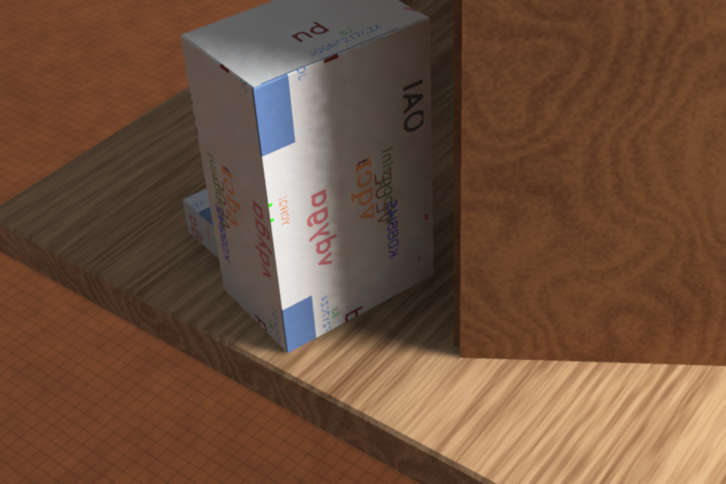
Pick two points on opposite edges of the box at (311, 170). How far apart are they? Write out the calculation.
Actual size ≈ 11.7 cm
Edge pixels: (206, 189), (431, 150)
Apparent size = √((431 − 206)² + (189 − 150)²) = 228 px
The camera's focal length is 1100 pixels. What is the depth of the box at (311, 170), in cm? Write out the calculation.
Depth = focal length × actual size ÷ apparent size = 1100 × 11.7 ÷ 228 = 56.4 cm
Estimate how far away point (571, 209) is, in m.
0.50
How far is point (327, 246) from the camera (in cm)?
55.2
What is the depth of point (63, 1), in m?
2.98
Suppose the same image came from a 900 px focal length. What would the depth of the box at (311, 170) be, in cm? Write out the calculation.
Depth = focal length × actual size ÷ apparent size = 900 × 11.7 ÷ 228 = 46.2 cm
